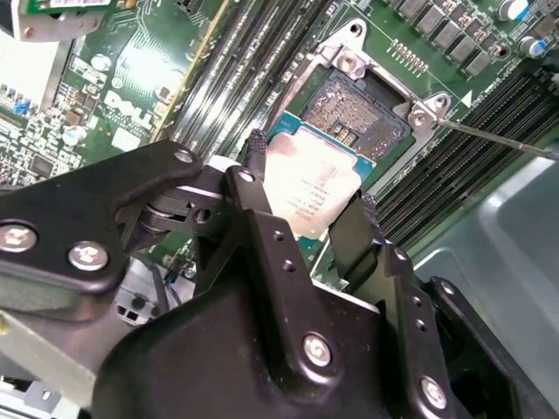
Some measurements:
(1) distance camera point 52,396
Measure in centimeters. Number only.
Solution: 20.5
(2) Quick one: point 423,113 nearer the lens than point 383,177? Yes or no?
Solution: Yes.
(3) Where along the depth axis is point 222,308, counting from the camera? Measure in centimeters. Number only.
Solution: 6.8
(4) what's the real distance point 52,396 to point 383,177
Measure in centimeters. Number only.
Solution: 23.4
